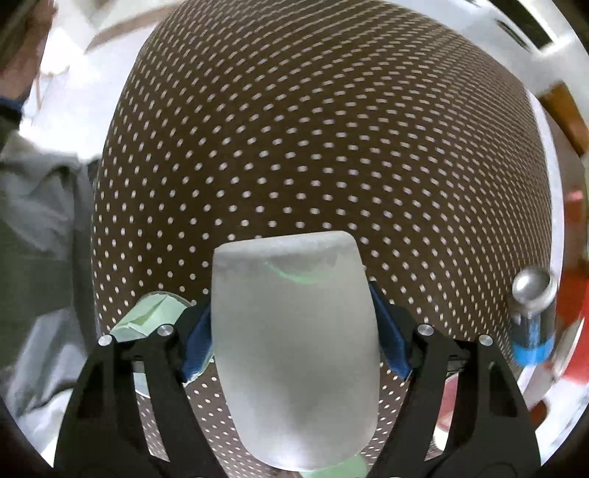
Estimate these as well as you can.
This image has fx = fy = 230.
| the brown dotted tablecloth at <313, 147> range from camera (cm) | 13 |
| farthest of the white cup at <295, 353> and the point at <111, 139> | point at <111, 139> |
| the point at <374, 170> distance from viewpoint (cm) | 13 |
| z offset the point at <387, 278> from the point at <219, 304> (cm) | 5 |
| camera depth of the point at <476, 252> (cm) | 14 |
